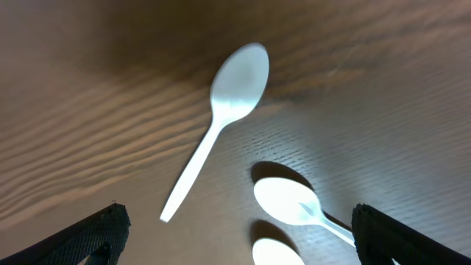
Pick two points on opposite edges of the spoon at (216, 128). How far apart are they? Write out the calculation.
Actual size ~ 16.0 cm
Edges: (175, 211), (259, 43)
Apparent size = sqrt((259 - 175)**2 + (211 - 43)**2) = 188 px
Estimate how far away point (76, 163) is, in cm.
21.2
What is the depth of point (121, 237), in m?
0.09
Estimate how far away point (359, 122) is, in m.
0.19
